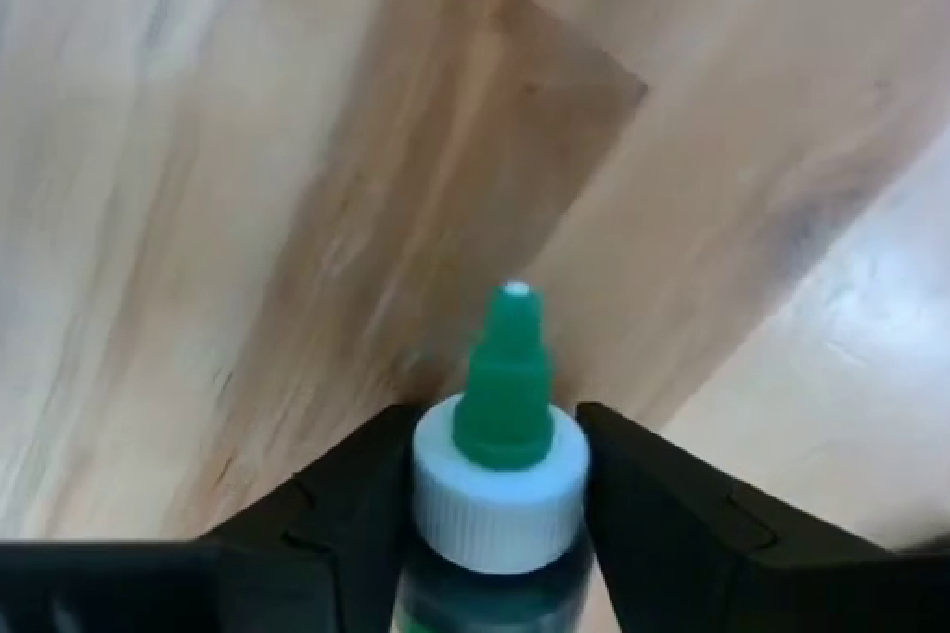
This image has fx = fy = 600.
[request] What's the minimum gripper opening that fits around the green cap seen at 503,413?
[reply] 1.2 centimeters
[request] How far does the green cap seen at 503,413 extend at its longest?
[1] 5.2 centimeters
[2] 1.3 centimeters
[3] 2.6 centimeters
[reply] 3
[request] I need the actual distance from the white cap seen at 500,516 to the green cap seen at 503,413, not the on-screen one.
[reply] 1.5 centimeters
